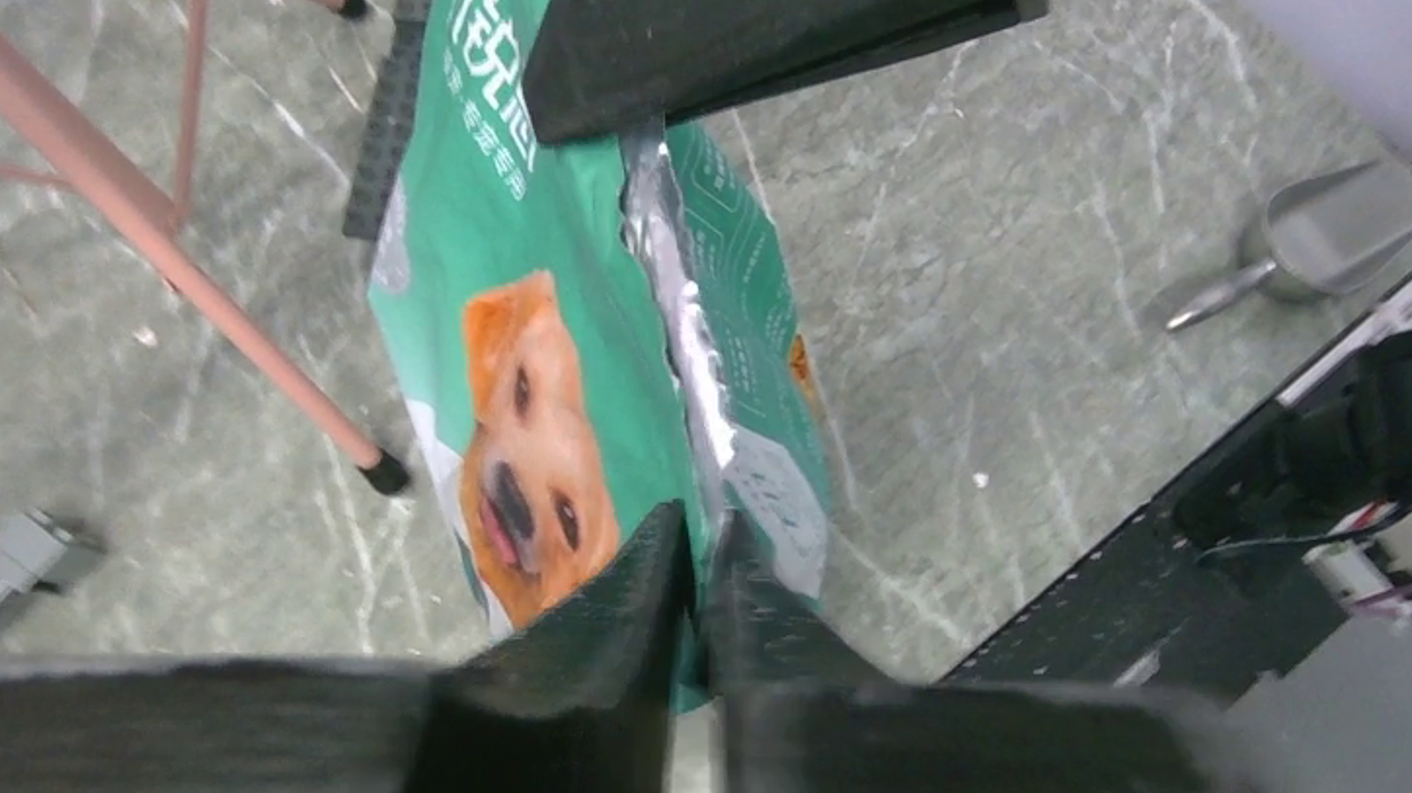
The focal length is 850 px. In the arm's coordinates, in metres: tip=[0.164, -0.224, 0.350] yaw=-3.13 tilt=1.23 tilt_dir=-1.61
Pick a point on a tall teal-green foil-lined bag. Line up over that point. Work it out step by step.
Tall teal-green foil-lined bag: at (511, 291)
Going straight down, the gripper lands at: (702, 523)
Error right in the picture ≈ -0.043 m
Error up in the picture ≈ 0.062 m
Picture right, in the arm's axes = (cos(yaw), sin(yaw)) = (cos(-3.13), sin(-3.13)) = (-1.000, -0.012)
Picture up, in the arm's axes = (-sin(yaw), cos(yaw)) = (0.012, -1.000)
Move = error right · picture right + error up · picture up = -0.043 · (-1.000, -0.012) + 0.062 · (0.012, -1.000) = (0.044, -0.061) m
New position = tip + move = (0.164, -0.224) + (0.044, -0.061) = (0.208, -0.285) m
Distance to move = √(0.044² + (-0.061)²) = 0.075 m
Lined up already (within 0.02 m)? 0.075 ≥ 0.02, so no
